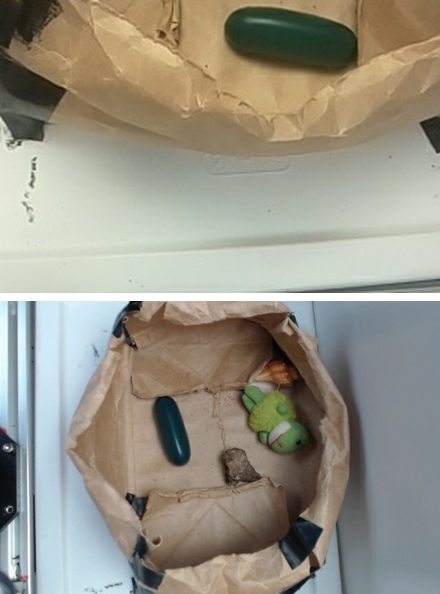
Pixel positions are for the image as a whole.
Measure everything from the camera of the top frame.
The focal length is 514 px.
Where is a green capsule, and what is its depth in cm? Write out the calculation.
Position in the image: (290, 37)
Opposite edges: (226, 27), (357, 49)
Size in the image = √((357 - 226)² + (49 - 27)²) = 133 px
Actual size ≈ 7.3 cm
Distance from the camera = focal length × actual size / size in the image = 514 × 7.3 / 133 = 28.2 cm
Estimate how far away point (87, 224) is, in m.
0.289
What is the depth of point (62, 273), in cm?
28.7
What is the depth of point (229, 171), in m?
0.286
